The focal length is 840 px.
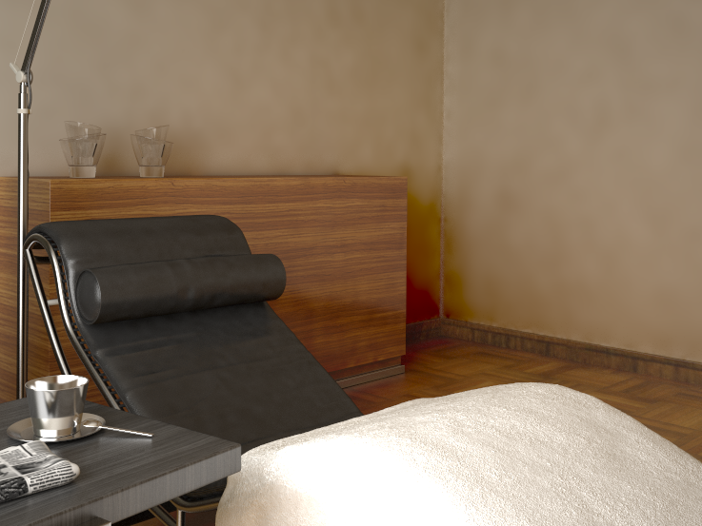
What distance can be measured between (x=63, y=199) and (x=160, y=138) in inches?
18.8

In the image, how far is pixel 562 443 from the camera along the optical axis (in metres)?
1.47

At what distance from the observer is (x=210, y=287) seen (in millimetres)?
2163

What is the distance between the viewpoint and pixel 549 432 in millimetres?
1499

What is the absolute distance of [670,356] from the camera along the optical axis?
3.82 meters

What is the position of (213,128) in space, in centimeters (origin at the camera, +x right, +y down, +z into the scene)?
(-59, -57, 356)

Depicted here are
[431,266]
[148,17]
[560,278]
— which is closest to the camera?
[148,17]

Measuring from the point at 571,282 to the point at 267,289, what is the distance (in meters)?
2.26

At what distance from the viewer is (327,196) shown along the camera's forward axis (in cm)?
346

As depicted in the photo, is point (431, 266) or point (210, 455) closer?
point (210, 455)

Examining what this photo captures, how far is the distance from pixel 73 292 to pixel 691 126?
9.06 feet

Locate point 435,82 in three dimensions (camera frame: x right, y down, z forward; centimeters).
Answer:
(47, -99, 455)

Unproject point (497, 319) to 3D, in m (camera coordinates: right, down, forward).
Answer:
(0.77, 0.29, 4.48)

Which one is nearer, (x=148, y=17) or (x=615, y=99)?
(x=148, y=17)

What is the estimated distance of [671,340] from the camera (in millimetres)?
3806

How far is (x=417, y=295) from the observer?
15.1 feet

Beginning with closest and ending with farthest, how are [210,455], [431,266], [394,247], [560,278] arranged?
1. [210,455]
2. [394,247]
3. [560,278]
4. [431,266]

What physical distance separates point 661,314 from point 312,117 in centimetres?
184

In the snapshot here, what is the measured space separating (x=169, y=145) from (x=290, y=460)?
5.94 ft

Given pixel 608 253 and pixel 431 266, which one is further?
pixel 431 266

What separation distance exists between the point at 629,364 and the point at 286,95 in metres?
2.02

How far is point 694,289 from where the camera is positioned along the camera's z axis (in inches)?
146

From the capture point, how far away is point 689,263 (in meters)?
3.71
